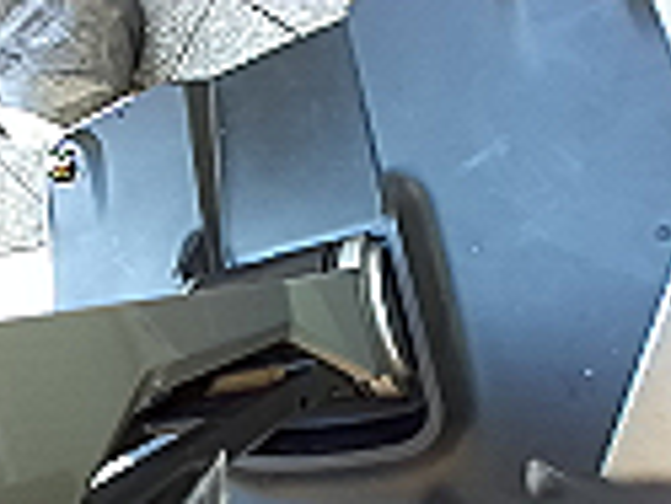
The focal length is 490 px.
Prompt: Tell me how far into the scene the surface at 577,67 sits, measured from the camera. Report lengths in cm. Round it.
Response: Approx. 40 cm.

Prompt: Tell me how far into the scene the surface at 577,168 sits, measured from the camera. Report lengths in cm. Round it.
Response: Approx. 39 cm.

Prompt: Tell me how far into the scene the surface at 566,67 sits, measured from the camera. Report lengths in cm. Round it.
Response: Approx. 41 cm.

